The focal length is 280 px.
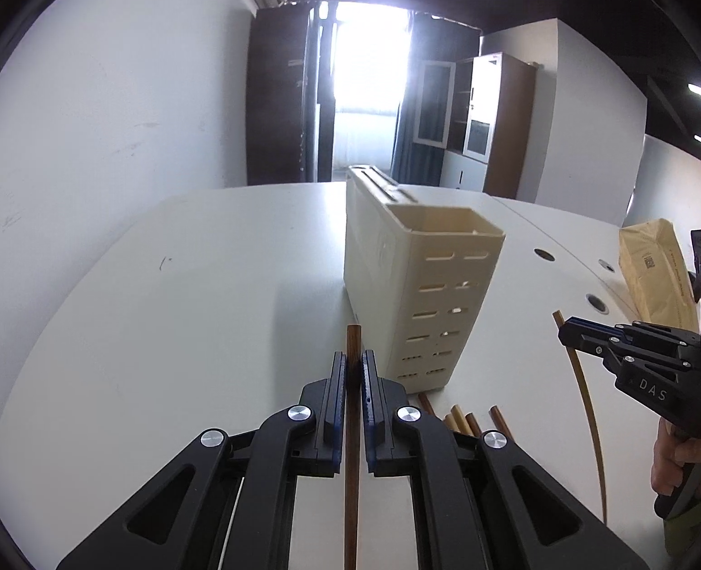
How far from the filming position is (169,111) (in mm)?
729

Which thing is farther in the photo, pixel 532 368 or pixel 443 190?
pixel 443 190

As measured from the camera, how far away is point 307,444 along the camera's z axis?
6.8 centimetres

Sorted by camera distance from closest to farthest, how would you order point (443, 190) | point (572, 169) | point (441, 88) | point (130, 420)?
point (130, 420) < point (443, 190) < point (572, 169) < point (441, 88)

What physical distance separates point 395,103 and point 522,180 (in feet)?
5.582

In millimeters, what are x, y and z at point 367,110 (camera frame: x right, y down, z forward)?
(192, -2037, 2795)

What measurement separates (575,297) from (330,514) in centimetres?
55.1

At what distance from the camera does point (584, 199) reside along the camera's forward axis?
1.891 metres

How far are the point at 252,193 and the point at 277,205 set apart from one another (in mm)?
147

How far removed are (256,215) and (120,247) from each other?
35.4cm

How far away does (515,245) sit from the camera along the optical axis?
0.574 metres

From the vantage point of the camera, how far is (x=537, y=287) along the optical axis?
433mm

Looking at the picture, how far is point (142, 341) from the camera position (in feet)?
0.927

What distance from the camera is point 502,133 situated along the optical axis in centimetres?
184.4

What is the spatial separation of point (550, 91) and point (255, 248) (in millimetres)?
2548

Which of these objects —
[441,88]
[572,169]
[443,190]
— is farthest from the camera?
[441,88]

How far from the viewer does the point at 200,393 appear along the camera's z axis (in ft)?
0.782

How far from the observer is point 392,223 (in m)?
0.190

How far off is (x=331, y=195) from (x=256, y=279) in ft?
1.436

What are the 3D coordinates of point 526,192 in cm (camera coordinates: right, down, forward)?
(156.3, -83.9, 203.0)

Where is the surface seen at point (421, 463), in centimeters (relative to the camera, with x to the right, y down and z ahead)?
(1.8, 4.5, 5.9)

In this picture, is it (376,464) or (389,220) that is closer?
(376,464)

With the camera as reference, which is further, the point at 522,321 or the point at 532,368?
the point at 522,321
